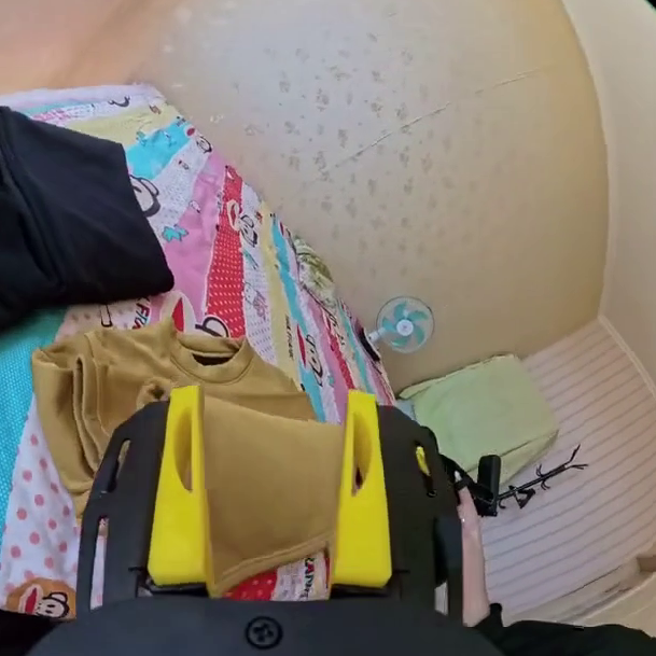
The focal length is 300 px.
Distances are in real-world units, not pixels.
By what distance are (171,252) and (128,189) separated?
16.6cm

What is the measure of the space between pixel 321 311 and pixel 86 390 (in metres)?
1.319

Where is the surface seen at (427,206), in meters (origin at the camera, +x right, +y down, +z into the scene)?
(0.632, -0.776, 1.854)

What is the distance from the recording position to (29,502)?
0.144 m

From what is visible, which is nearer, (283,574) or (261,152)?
(283,574)

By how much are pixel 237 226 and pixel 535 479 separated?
2.995 meters

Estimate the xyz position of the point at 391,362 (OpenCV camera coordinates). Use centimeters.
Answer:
(55.2, 28.6, 262.3)

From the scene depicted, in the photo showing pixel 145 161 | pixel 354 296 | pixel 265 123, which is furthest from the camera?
pixel 354 296

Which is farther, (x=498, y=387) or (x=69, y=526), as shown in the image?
(x=498, y=387)

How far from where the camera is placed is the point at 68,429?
0.205 meters

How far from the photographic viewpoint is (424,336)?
2.038 m

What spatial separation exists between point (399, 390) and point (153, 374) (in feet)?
8.671

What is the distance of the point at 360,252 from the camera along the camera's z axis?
1.982 metres

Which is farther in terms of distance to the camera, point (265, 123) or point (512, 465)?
point (512, 465)

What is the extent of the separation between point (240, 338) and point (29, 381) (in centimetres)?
41.7

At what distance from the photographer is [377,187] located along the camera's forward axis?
1747 millimetres

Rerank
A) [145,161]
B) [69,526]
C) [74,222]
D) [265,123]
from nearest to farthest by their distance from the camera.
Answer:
[69,526] → [74,222] → [145,161] → [265,123]

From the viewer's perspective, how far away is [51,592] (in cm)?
11.8

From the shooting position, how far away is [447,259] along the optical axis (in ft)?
6.905

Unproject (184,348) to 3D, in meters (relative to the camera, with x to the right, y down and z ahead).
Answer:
(-0.231, 0.028, 0.458)

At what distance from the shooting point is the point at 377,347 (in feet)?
7.247

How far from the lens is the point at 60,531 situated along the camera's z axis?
0.156m

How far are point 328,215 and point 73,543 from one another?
186.9cm
